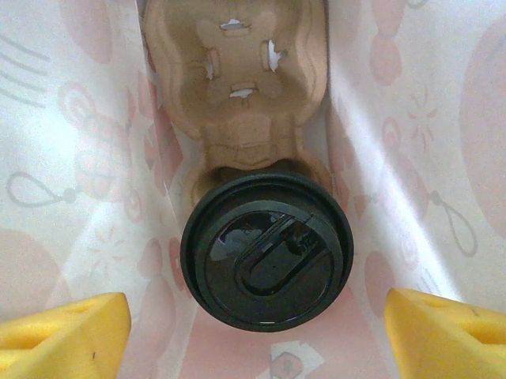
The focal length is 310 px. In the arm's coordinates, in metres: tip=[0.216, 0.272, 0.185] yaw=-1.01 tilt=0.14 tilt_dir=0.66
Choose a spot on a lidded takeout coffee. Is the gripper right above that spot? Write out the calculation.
Lidded takeout coffee: at (267, 249)
Where the gripper would land: (257, 232)
Gap right in the picture ≈ 0.004 m
Gap up in the picture ≈ -0.008 m
Picture right, in the arm's axes = (cos(yaw), sin(yaw)) = (cos(-1.01), sin(-1.01)) = (0.532, -0.847)
Picture up, in the arm's axes = (-sin(yaw), cos(yaw)) = (0.847, 0.532)
Move = gap right × picture right + gap up × picture up = 0.004 × (0.532, -0.847) + (-0.008) × (0.847, 0.532) = (-0.005, -0.008) m
Goal = tip + move = (0.216, 0.272) + (-0.005, -0.008) = (0.211, 0.264) m
Length of the move = √((-0.005)² + (-0.008)²) = 0.009 m
Lined up (within 0.02 m)? 0.009 < 0.02, so yes
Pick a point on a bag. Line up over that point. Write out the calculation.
Bag: at (62, 158)
Where the gripper would land: (257, 232)
Gap right in the picture ≈ -0.064 m
Gap up in the picture ≈ 0.043 m
Picture right, in the arm's axes = (cos(yaw), sin(yaw)) = (cos(-1.01), sin(-1.01)) = (0.532, -0.847)
Picture up, in the arm's axes = (-sin(yaw), cos(yaw)) = (0.847, 0.532)
Move = gap right × picture right + gap up × picture up = -0.064 × (0.532, -0.847) + 0.043 × (0.847, 0.532) = (0.002, 0.077) m
Goal = tip + move = (0.216, 0.272) + (0.002, 0.077) = (0.218, 0.349) m
Length of the move = √(0.002² + 0.077²) = 0.077 m
Lined up to begin with (within 0.02 m)? 0.077 ≥ 0.02, so no
